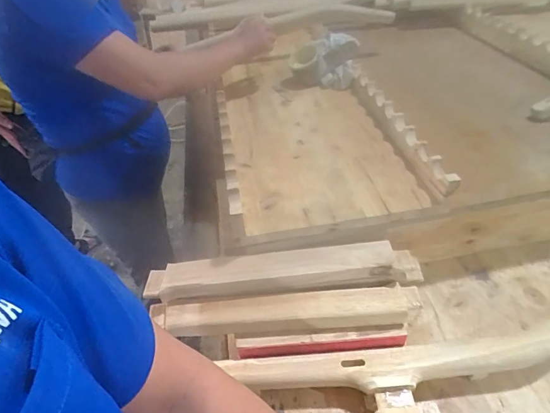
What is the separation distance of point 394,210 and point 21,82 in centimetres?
76.9

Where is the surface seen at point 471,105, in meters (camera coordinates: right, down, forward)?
(0.496, -0.254, 0.980)

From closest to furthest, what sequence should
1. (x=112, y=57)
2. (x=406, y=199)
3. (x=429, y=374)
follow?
(x=429, y=374)
(x=406, y=199)
(x=112, y=57)

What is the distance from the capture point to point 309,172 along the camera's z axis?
2.340 ft

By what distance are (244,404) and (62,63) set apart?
2.394 ft

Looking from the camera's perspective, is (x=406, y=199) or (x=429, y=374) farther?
(x=406, y=199)

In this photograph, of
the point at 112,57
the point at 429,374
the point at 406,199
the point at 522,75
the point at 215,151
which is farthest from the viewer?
the point at 215,151

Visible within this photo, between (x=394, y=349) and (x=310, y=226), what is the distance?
214mm

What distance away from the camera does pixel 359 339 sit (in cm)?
55.7

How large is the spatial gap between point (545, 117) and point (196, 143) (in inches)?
36.10

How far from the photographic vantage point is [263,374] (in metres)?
0.545

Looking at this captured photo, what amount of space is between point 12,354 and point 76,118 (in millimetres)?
758

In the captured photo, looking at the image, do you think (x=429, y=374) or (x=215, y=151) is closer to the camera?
(x=429, y=374)

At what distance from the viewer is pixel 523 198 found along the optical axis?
643 mm

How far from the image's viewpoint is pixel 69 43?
76.6 centimetres

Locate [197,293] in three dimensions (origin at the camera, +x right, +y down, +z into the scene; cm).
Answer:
(-11.8, 13.2, 58.7)

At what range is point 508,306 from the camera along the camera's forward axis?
25.82 inches

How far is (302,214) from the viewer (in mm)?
623

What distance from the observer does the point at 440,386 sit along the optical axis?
568 millimetres

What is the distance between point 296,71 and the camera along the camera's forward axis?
3.390 ft

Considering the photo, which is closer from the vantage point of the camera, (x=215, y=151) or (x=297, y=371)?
(x=297, y=371)

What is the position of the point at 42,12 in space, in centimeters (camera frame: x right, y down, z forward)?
(-44.7, -37.3, 74.4)

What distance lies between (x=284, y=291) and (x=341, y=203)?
16.9 centimetres
